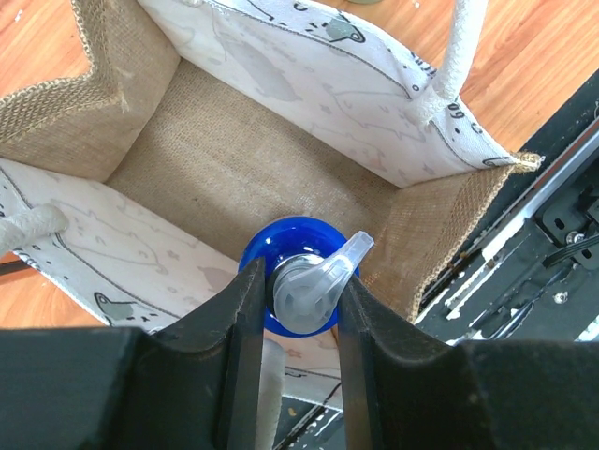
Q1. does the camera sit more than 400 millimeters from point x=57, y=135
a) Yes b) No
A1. b) No

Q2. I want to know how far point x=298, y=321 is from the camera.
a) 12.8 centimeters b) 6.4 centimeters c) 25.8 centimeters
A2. a) 12.8 centimeters

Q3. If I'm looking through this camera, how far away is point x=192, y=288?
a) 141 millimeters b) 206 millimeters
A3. b) 206 millimeters

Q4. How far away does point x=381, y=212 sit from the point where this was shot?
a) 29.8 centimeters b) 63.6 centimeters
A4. a) 29.8 centimeters

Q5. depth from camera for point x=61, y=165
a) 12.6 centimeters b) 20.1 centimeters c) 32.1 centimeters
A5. b) 20.1 centimeters

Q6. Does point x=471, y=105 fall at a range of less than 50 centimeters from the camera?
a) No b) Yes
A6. b) Yes

